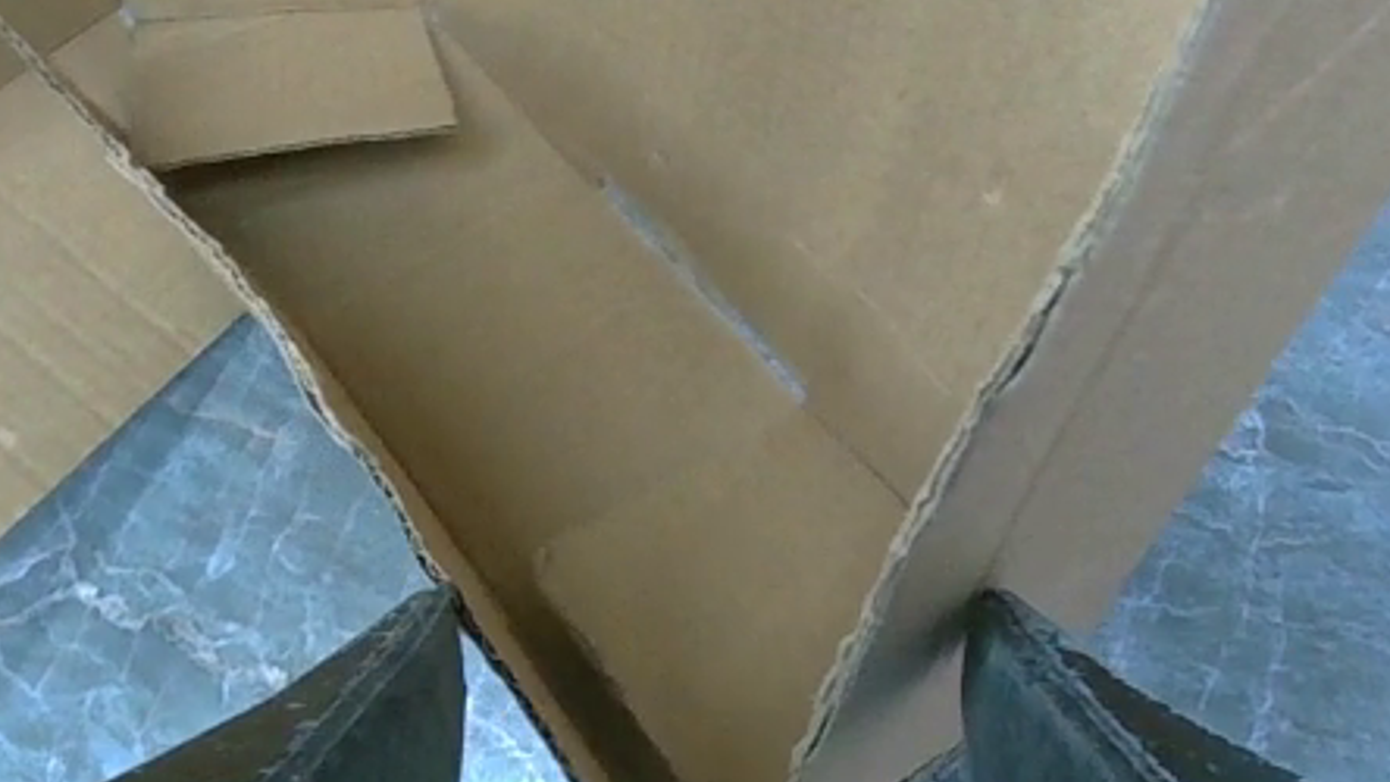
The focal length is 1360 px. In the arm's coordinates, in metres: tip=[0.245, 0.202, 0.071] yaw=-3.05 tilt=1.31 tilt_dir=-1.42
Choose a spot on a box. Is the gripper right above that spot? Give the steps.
Box: pixel (931, 51)
Where the gripper would land: (765, 696)
Gap right in the image ≈ 0.028 m
Gap up in the image ≈ 0.064 m
Image right, in the arm's axes = (cos(yaw), sin(yaw)) = (cos(-3.05), sin(-3.05)) = (-0.996, -0.091)
Image up, in the arm's axes = (-sin(yaw), cos(yaw)) = (0.091, -0.996)
Move = gap right * image right + gap up * image up = 0.028 * (-0.996, -0.091) + 0.064 * (0.091, -0.996) = (-0.022, -0.066) m
Target = tip + move = (0.245, 0.202) + (-0.022, -0.066) = (0.223, 0.136) m
Distance to move = sqrt((-0.022)^2 + (-0.066)^2) = 0.070 m
Lined up (within 0.02 m)? 0.070 >= 0.02, so no
